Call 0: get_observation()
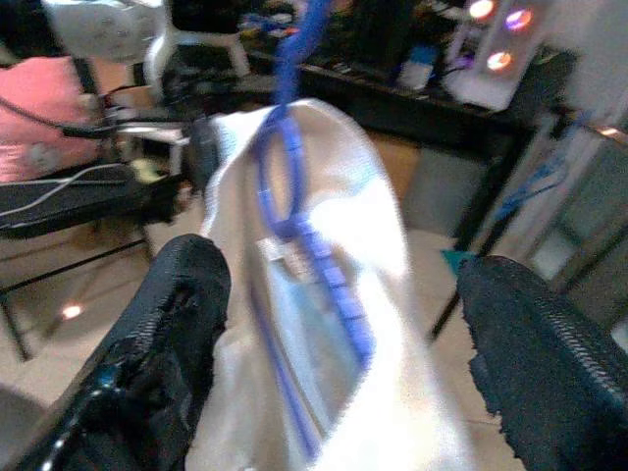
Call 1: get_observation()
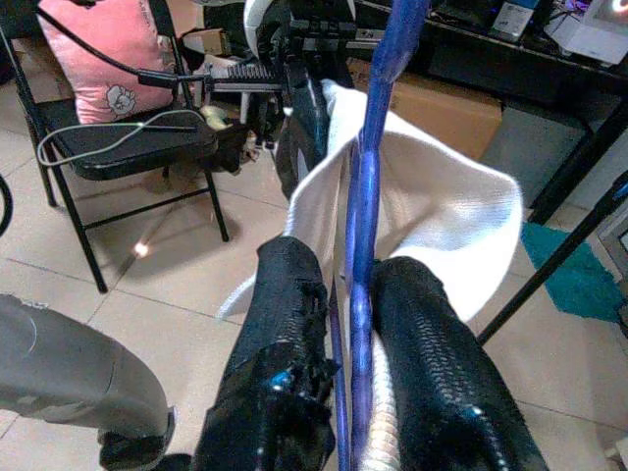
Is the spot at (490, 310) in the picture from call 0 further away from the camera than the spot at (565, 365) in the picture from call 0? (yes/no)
yes
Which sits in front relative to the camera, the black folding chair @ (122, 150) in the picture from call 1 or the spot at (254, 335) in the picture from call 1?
the spot at (254, 335) in the picture from call 1
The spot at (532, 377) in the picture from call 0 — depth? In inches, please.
2.7 inches
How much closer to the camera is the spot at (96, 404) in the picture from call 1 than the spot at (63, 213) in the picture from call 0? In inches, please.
21.3 inches
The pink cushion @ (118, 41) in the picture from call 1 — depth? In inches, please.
37.3 inches
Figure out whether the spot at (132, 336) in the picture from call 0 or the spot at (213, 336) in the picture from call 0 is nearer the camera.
the spot at (132, 336) in the picture from call 0
